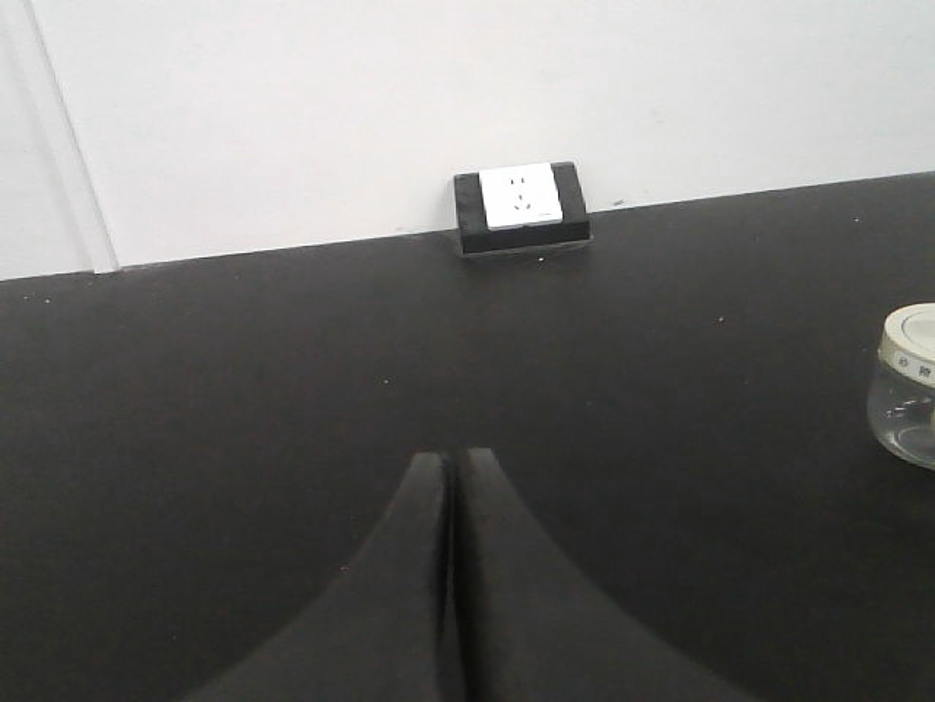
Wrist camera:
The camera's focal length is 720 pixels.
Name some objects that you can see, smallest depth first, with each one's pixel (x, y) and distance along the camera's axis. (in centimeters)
- clear jar: [902, 394]; 42.2 cm
- white power outlet: [522, 195]; 82.8 cm

